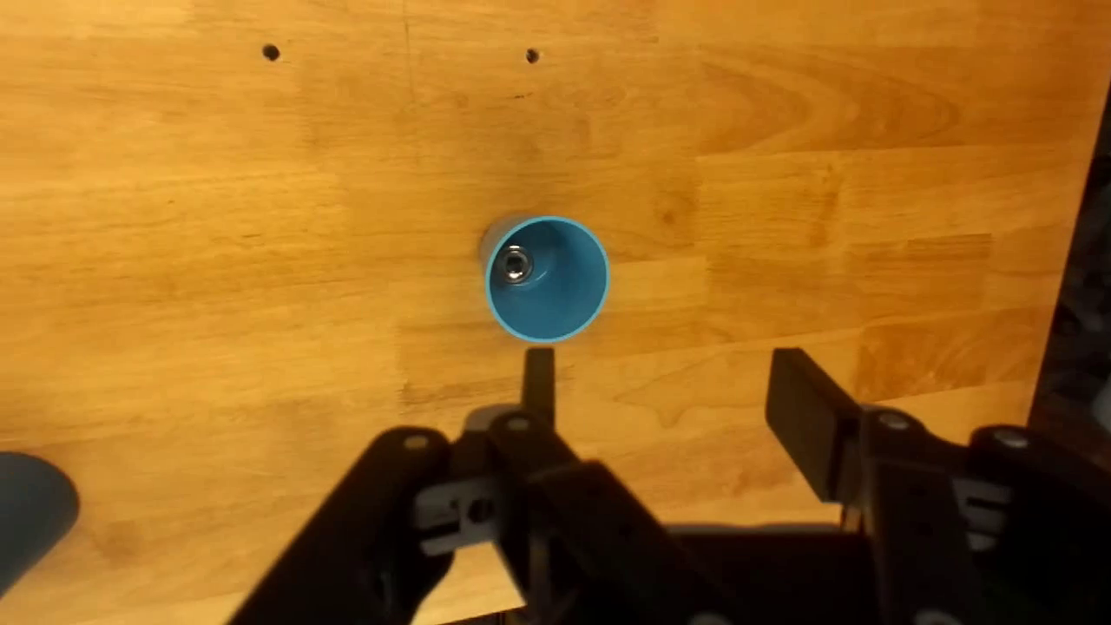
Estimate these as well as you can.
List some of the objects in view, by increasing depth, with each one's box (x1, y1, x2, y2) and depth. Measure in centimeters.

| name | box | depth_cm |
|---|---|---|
| metal nut | [496, 245, 533, 284] | 43.5 |
| blue cup | [479, 215, 609, 343] | 43.7 |

